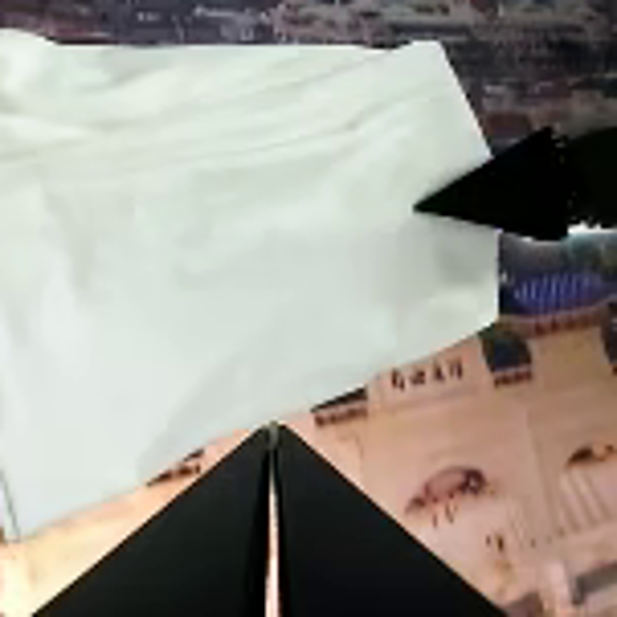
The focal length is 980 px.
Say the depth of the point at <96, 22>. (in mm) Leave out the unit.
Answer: 580
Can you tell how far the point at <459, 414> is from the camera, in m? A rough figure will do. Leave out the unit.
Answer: 0.64
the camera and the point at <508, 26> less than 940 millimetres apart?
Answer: Yes.
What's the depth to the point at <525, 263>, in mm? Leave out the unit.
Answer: 692
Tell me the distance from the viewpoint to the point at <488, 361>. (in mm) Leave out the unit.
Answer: 662
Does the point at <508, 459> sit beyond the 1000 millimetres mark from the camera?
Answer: No.
